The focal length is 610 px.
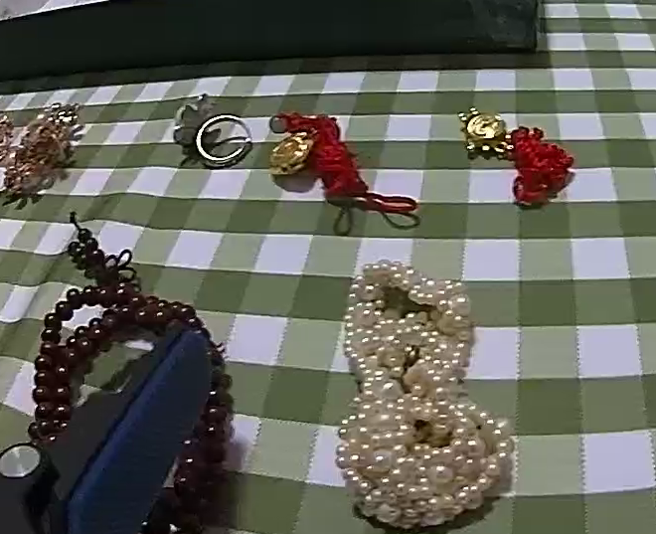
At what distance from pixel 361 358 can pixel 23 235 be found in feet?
0.45

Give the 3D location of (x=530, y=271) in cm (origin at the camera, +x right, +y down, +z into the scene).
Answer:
(5.1, 0.2, 15.0)

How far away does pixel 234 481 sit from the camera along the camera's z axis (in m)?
0.13

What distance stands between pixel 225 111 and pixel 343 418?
13.7 cm

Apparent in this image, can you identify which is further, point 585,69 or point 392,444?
point 585,69

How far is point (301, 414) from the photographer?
5.43 inches

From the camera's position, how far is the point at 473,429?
0.381 ft

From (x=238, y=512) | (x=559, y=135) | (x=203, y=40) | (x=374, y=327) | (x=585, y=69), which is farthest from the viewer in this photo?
(x=203, y=40)

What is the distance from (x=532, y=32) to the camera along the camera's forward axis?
0.679 feet

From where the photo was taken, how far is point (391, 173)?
185 millimetres

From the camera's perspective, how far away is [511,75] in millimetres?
209

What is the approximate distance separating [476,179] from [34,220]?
6.19 inches

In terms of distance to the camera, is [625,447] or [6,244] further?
[6,244]

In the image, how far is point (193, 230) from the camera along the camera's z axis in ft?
0.61

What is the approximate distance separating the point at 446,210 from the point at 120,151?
130mm

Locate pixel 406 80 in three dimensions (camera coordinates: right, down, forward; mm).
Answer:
(28, -70, 219)

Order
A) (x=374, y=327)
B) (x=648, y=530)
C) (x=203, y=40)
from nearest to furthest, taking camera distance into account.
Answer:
(x=648, y=530)
(x=374, y=327)
(x=203, y=40)

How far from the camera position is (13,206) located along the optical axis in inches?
8.51

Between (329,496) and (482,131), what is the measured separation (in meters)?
0.12

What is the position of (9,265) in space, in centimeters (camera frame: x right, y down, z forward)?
(-11.3, 0.4, 19.4)

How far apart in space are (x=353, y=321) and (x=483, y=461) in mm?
49

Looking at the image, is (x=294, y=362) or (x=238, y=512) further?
(x=294, y=362)

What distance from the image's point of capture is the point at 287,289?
6.44 inches
